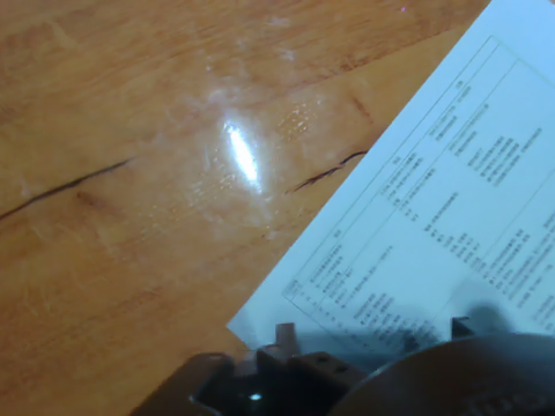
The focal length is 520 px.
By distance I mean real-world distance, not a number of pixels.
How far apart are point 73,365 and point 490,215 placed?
0.279 meters

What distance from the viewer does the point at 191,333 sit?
0.328 metres

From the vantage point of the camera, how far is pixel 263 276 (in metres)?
0.331

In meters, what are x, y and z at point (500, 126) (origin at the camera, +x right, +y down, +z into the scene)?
(0.144, -0.053, 0.338)

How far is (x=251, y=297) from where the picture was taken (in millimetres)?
329

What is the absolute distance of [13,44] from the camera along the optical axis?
334mm

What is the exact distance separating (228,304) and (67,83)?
0.173m

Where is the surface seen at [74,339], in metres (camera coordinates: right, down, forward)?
(-0.126, 0.081, 0.326)

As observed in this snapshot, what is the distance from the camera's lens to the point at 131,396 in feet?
1.068

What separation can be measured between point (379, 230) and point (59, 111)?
0.216 meters

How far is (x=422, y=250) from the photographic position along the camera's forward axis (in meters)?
0.333

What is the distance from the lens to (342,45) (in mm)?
338

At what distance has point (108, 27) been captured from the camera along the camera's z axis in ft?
1.102

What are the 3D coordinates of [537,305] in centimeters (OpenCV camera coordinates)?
(16.6, 6.2, 33.4)

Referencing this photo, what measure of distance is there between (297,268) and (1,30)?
0.789ft

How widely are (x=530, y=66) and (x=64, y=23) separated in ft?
0.986

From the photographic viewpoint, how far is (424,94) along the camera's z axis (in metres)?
0.338

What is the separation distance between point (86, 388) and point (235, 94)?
0.676 feet
